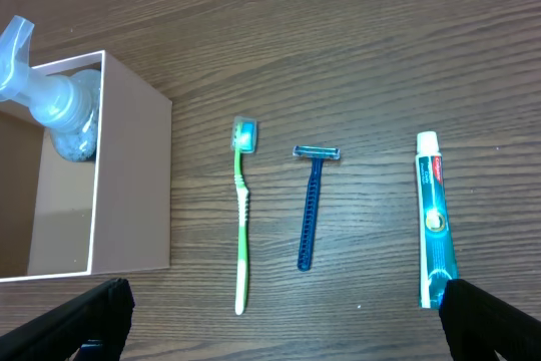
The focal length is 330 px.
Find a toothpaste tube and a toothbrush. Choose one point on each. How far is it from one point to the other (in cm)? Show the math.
Toothpaste tube: at (439, 270), depth ≈ 25.8 cm
Toothbrush: at (245, 129), depth ≈ 32.9 cm
Offset across the image ≈ 20.3 cm
Depth offset = 32.9 − 25.8 = 7.1 cm
Distance = √(offset across the image² + depth offset²) = √(20.3² + 7.1²) = 21.5 cm
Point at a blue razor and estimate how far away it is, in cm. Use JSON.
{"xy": [319, 153], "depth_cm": 30.1}
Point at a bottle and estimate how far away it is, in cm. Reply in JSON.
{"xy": [60, 98], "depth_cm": 24.2}
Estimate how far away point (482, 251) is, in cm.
26.6
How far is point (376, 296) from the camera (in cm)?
27.8
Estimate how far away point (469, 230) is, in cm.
27.2
